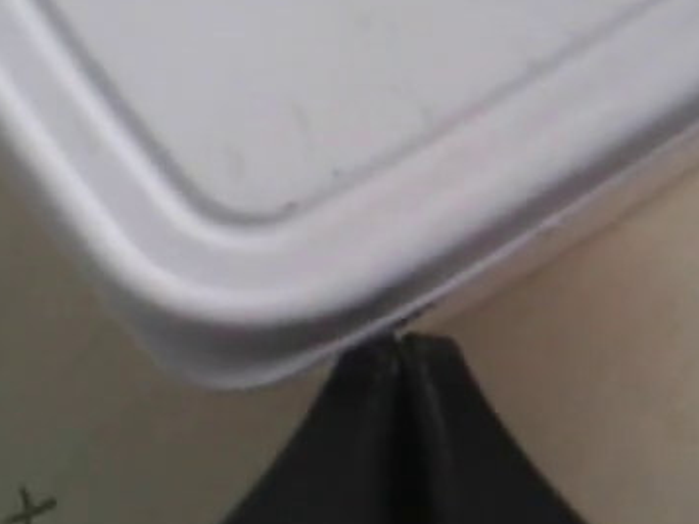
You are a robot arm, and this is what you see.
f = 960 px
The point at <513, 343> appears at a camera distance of 17.1 centimetres.
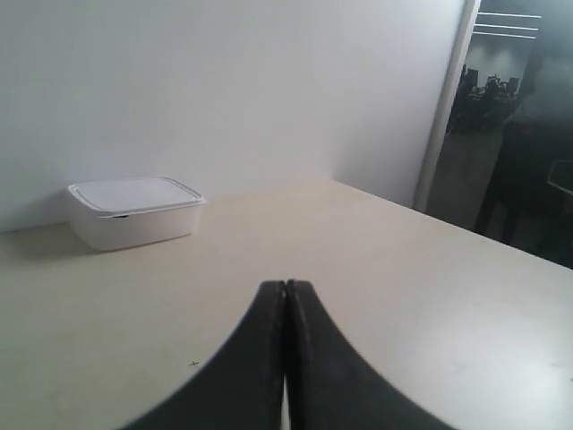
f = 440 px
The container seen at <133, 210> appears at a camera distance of 62.7 centimetres.
